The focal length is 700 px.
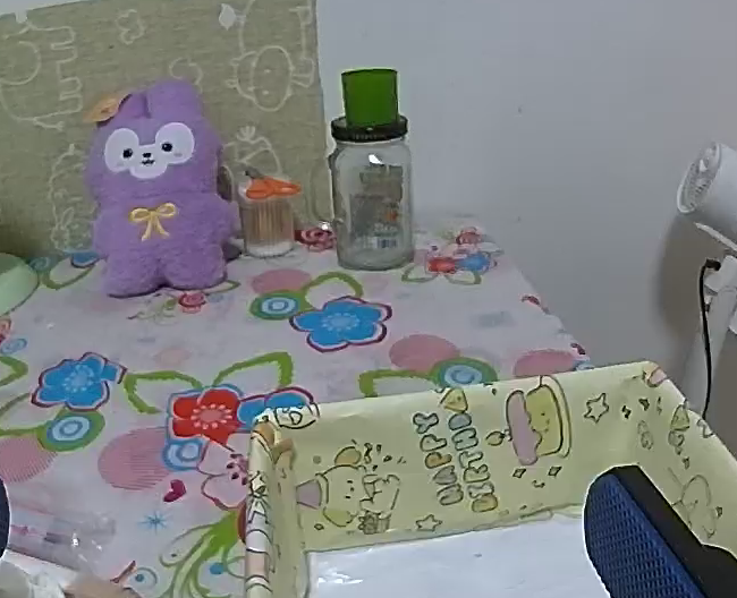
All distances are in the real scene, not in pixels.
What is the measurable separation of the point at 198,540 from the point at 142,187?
0.38 metres

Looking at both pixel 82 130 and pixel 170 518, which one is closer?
pixel 170 518

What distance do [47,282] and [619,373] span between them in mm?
585

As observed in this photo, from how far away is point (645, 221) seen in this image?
86.3 centimetres

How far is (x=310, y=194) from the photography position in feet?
2.56

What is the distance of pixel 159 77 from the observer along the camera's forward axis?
0.70m

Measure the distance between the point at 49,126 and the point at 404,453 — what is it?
0.59 metres

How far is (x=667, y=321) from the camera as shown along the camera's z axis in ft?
3.08

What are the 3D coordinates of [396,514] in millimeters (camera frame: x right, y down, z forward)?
(15, 105, 329)

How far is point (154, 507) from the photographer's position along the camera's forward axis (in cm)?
38.4

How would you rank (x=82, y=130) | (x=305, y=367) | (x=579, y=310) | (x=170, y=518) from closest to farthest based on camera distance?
(x=170, y=518) < (x=305, y=367) < (x=82, y=130) < (x=579, y=310)

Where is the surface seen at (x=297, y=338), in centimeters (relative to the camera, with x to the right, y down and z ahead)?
(-5.7, 3.2, 56.0)

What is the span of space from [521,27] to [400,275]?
326 mm

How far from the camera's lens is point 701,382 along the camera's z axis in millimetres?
838

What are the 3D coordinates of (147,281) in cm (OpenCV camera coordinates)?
(-20.8, -1.6, 64.0)

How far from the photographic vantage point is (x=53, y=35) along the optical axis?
25.76 inches

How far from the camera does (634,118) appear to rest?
800mm

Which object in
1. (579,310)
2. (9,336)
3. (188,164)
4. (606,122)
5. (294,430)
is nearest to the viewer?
(294,430)

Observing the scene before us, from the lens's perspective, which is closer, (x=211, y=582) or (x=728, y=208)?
(x=211, y=582)

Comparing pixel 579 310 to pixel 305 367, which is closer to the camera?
pixel 305 367

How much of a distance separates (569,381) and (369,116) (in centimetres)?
37.3

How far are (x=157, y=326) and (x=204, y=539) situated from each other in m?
0.27

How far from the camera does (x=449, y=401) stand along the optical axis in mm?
311
